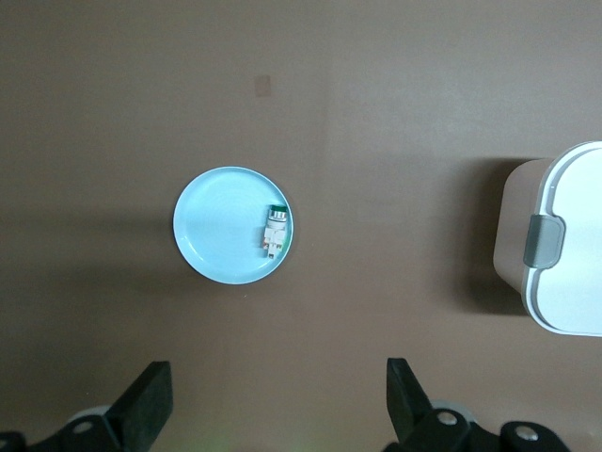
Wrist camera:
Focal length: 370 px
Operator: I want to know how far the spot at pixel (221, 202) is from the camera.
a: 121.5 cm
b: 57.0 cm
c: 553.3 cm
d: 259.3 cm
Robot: b
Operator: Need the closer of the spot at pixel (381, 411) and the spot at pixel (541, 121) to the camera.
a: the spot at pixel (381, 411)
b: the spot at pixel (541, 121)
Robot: b
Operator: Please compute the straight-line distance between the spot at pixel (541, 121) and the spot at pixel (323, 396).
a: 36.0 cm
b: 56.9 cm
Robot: b
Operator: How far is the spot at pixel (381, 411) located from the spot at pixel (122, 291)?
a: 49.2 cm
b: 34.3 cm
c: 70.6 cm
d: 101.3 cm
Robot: a
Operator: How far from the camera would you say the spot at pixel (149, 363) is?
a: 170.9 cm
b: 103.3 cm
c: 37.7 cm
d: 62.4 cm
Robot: d
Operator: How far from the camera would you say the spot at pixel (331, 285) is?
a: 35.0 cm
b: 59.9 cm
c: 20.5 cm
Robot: b
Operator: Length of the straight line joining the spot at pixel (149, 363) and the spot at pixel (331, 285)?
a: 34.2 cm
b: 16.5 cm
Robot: a
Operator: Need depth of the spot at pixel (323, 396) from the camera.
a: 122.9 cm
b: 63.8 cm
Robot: b
